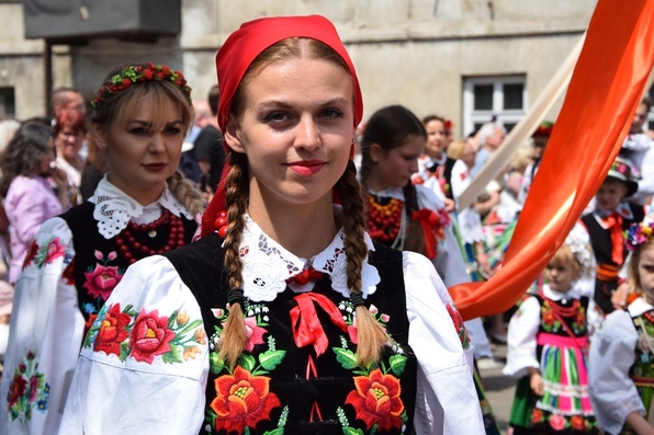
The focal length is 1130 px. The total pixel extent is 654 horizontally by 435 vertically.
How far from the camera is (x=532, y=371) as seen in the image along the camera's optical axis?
19.8 feet

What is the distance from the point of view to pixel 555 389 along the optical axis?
6016mm

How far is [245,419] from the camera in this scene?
2.30 m

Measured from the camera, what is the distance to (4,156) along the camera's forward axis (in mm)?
7021

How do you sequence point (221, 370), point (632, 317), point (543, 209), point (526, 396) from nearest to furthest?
point (221, 370) → point (543, 209) → point (632, 317) → point (526, 396)

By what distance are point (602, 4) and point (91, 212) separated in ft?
5.95

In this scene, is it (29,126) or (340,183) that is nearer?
(340,183)

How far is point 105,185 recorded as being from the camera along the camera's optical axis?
3861 millimetres

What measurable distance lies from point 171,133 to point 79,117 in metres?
4.28

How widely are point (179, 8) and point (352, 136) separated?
15.3 metres

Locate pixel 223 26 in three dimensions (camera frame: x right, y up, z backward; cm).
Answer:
(-158, 291, -1716)

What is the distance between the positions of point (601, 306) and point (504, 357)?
2.61 metres

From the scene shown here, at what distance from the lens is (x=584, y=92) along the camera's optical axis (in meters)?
3.65

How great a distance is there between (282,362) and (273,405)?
9 cm

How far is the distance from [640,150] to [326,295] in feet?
23.9

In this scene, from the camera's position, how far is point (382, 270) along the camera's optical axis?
100 inches

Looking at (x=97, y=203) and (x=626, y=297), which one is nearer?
(x=97, y=203)

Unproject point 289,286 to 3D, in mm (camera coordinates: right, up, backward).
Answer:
(-82, -150, -2451)

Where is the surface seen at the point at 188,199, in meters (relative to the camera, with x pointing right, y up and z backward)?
(-0.49, 0.06, -3.98)

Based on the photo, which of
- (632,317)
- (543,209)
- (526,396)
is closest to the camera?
(543,209)

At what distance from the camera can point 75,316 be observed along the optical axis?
11.9 ft

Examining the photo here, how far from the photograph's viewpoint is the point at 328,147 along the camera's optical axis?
7.72 ft

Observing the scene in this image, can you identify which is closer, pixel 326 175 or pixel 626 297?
pixel 326 175
